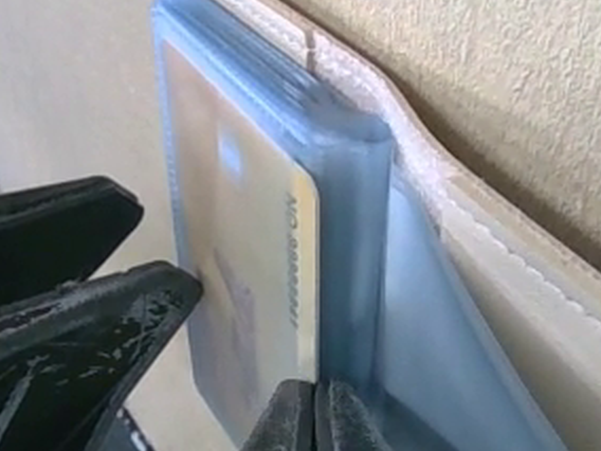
- I'd like the distance from the camera to the surface at (235,250).
- It's roughly 16.3 cm from the lens.
- Tell me the distance from the viewpoint to the surface at (26,75).
- 35.2 cm or so.
- Give me the range from the camera to the surface at (436,92).
- Looks like 12.2 cm.
- Let me check the distance from the surface at (26,75) to the surface at (449,418).
- It comes to 27.1 cm.
- Who's farther from the camera here, the surface at (49,424) or the surface at (449,418)?
- The surface at (49,424) is deeper.
